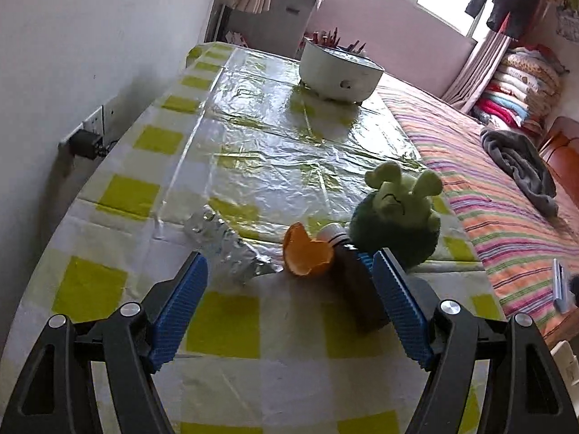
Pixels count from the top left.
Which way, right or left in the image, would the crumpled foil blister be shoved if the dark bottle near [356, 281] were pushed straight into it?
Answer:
left
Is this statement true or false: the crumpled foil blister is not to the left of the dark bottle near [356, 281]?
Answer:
false
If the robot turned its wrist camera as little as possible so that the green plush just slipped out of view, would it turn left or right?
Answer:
left
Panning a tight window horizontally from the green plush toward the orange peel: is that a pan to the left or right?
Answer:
left
